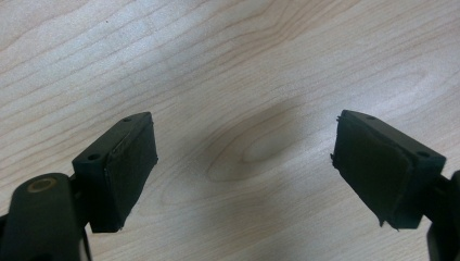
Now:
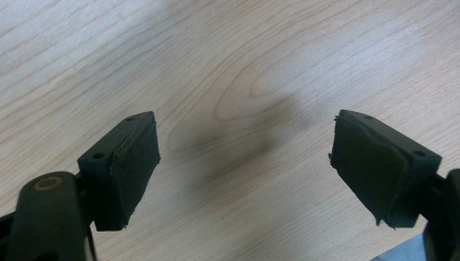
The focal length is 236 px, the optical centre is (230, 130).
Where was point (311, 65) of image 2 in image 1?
[300, 138]
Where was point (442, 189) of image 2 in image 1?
on the gripper
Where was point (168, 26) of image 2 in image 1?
[173, 94]
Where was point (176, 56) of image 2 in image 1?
[177, 120]
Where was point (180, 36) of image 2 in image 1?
[182, 103]
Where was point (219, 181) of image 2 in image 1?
[206, 237]
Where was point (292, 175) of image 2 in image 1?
[277, 239]
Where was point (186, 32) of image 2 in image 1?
[187, 100]
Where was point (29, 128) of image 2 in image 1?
[40, 171]
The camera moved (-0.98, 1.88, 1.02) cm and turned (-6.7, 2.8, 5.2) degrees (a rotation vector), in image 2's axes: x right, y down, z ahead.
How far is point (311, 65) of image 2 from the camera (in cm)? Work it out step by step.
Match in image 1: (300, 138)
Lens distortion: small
With the camera's turn undone = (300, 138) rotated by (6.7, -2.8, -5.2) degrees = (287, 105)
Shift in y = 105 − 65 = 40 px
Pixels from centre = 105 − 130 = -25 px
Depth = (focal length × move down − pixels from centre × move ahead) / shift = (236 × 1.88 − (-25) × 1.02) / 40 = (443.68 − (-25.5)) / 40 = 469.18 / 40 = 11.7 cm
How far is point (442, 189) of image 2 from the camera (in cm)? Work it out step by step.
Match in image 1: it moves with the camera, so can't triangulate
Estimated depth ≈ 6.5 cm
